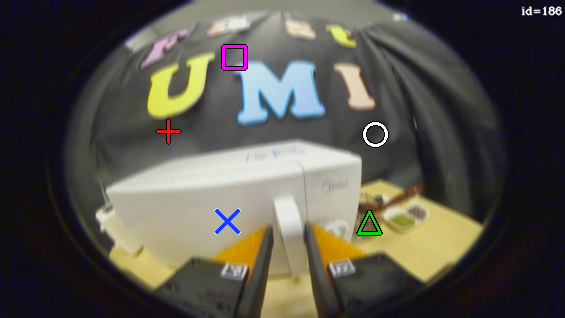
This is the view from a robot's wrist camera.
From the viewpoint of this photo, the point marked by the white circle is 616 mm away.
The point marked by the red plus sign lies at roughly 440 mm from the camera.
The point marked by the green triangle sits 257 mm from the camera.
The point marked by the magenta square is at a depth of 469 mm.
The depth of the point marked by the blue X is 139 mm.
